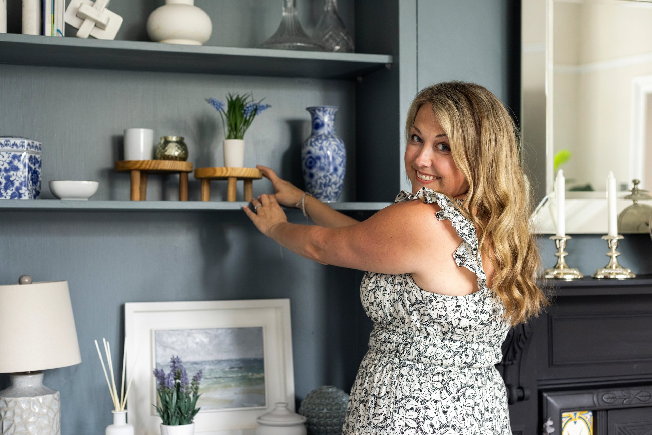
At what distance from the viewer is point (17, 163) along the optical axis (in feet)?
5.45

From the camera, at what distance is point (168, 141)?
1852 mm

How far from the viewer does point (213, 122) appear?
205cm

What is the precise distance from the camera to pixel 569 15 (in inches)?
79.9

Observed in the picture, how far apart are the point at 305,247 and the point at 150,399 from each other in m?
0.81

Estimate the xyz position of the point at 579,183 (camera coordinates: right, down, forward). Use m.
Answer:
(0.84, -0.11, 2.08)

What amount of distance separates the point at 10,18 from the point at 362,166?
117cm

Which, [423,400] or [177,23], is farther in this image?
[177,23]

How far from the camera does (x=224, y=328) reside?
202cm

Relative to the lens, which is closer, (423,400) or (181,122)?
(423,400)

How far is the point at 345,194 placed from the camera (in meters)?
2.19

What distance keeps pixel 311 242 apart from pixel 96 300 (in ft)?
2.80

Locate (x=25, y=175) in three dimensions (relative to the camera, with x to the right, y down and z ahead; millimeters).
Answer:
(-802, -113, 1676)

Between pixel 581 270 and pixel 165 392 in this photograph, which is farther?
pixel 581 270

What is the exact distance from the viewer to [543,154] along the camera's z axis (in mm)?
2008

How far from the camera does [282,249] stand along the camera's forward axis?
2.11 metres

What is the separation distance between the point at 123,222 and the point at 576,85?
1.53 metres

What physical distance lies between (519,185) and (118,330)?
4.26 ft

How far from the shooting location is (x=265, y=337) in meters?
2.05

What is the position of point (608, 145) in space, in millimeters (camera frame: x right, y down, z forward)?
(939, -240, 2086)

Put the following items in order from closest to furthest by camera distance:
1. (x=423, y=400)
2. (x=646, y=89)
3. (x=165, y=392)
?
(x=423, y=400) < (x=165, y=392) < (x=646, y=89)

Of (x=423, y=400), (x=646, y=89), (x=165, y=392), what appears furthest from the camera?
(x=646, y=89)

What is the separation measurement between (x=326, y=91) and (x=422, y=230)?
98 centimetres
